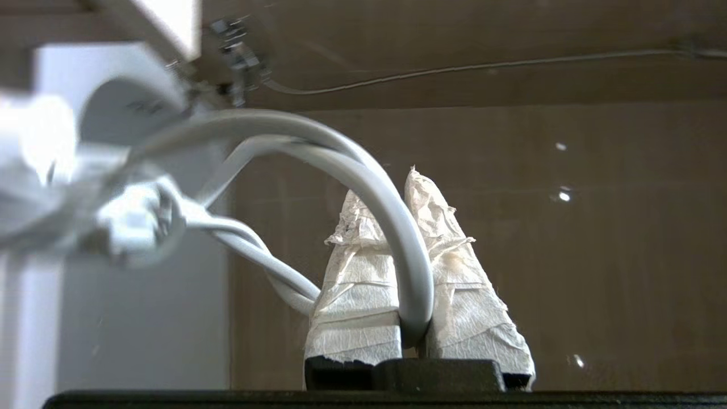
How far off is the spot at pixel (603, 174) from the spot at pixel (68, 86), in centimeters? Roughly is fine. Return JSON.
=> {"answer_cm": 116}
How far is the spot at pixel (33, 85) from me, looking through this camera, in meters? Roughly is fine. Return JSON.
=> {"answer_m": 0.50}
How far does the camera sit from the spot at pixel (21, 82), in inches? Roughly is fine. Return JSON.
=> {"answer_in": 19}
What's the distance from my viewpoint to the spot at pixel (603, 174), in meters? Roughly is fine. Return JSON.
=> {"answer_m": 0.98}
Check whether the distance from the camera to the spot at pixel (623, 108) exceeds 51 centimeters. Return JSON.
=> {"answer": true}
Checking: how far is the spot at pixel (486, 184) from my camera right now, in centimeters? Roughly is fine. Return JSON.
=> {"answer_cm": 96}
